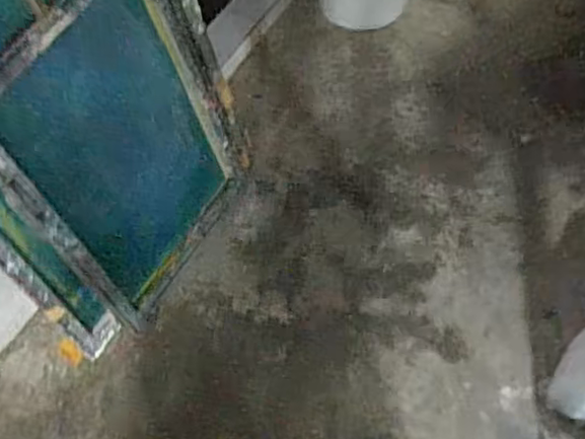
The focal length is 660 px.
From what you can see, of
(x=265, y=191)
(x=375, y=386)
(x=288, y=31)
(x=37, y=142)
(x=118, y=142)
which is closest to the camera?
(x=37, y=142)

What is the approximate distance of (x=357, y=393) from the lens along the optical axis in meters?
1.381

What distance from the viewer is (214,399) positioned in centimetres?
138.0

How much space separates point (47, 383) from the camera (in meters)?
1.372

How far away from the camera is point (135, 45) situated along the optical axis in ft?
4.014

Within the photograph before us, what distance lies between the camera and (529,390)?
4.474 ft

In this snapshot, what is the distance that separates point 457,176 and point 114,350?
2.967ft

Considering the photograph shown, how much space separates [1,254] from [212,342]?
0.511 meters

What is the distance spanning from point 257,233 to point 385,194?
1.070 feet

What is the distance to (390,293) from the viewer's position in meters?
1.497

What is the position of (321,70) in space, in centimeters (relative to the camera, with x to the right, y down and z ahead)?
(7.7, -40.3, 183.7)

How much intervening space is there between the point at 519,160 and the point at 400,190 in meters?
0.323

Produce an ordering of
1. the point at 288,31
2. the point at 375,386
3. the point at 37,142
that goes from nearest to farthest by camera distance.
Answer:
1. the point at 37,142
2. the point at 375,386
3. the point at 288,31

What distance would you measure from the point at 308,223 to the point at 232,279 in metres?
0.238

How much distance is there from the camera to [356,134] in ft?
5.651

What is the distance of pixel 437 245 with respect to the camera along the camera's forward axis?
1540 mm

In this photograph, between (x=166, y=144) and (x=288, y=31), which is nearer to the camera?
(x=166, y=144)

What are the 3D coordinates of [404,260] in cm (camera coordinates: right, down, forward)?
(25.1, 9.3, 153.5)

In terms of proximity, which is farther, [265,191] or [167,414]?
[265,191]

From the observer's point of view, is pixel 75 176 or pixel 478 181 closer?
pixel 75 176

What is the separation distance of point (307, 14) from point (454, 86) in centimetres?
42.6

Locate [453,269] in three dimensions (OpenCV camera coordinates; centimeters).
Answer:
(35.5, 11.2, 150.9)

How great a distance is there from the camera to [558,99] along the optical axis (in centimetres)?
181.3
